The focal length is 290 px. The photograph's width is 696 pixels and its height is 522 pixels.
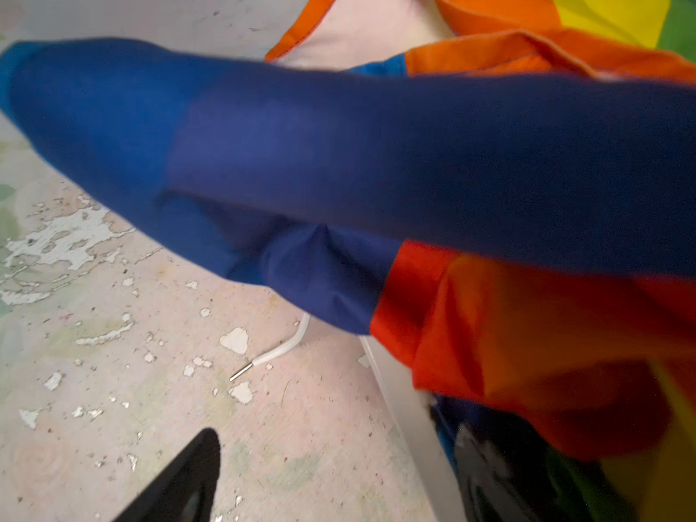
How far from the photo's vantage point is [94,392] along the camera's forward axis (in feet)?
0.63

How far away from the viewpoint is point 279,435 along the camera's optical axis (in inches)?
7.91

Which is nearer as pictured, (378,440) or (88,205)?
(378,440)

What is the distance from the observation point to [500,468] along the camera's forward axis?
2.90 inches

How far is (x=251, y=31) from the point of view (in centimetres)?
30.0

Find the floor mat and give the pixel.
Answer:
(360,158)

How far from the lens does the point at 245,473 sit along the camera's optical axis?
0.19 metres

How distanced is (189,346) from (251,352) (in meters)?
0.05

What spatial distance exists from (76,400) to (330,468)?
18.2cm

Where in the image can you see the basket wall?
(405,398)

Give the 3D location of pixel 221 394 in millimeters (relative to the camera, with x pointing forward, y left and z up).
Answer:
(203, 91, -90)

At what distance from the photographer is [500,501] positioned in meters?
0.07

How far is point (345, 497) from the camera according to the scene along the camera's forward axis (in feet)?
0.64

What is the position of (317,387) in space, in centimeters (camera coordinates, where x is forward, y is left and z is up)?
(21.3, 2.3, -8.8)

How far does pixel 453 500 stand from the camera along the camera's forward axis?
0.343 feet

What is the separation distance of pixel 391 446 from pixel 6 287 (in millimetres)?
305

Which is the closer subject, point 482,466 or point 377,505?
point 482,466

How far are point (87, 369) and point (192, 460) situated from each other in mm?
192

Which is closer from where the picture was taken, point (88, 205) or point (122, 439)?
point (122, 439)
